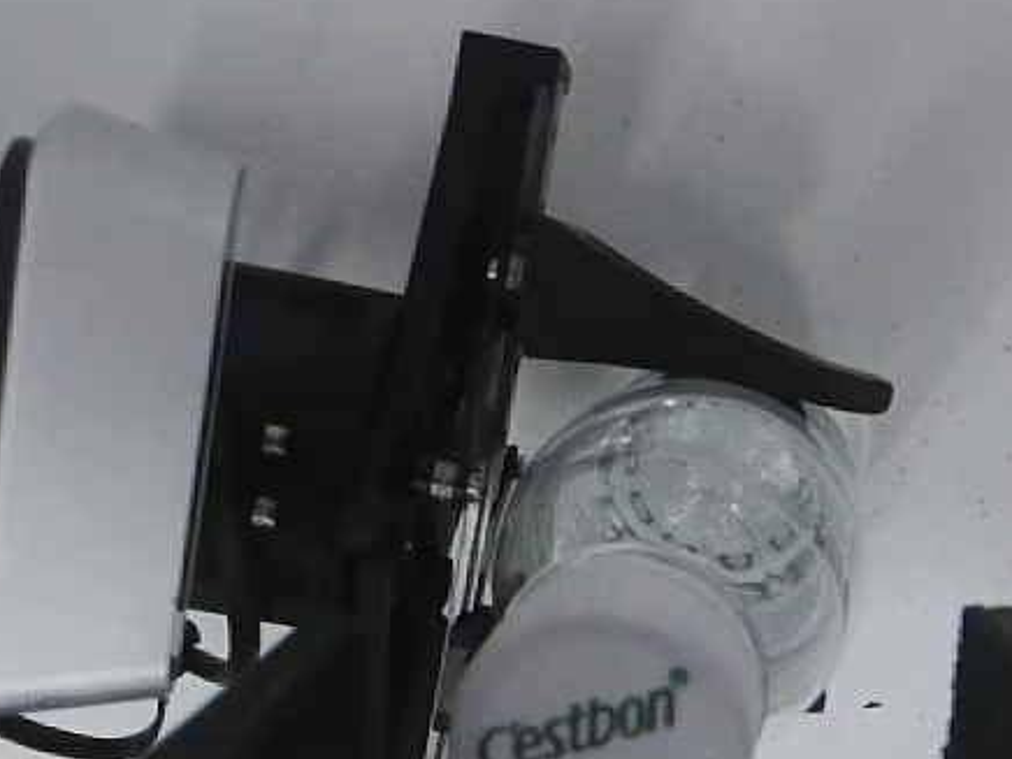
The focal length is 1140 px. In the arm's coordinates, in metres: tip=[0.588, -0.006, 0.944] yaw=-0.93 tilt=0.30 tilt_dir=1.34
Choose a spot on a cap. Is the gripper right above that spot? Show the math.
Cap: pixel (611, 748)
Spot straight below the gripper: (662, 700)
Error right in the image: about -0.004 m
Error up in the image: about -0.002 m
Image right, in the arm's axes = (cos(yaw), sin(yaw)) = (cos(-0.93), sin(-0.93)) = (0.598, -0.802)
Image up, in the arm's axes = (-sin(yaw), cos(yaw)) = (0.802, 0.598)
Move = error right * image right + error up * image up = -0.004 * (0.598, -0.802) + (-0.002) * (0.802, 0.598) = (-0.004, 0.002) m
New position = tip + move = (0.588, -0.006) + (-0.004, 0.002) = (0.584, -0.004) m
Length of the move = sqrt((-0.004)^2 + 0.002^2) = 0.004 m
Lined up (within 0.02 m)? 0.004 < 0.02, so yes
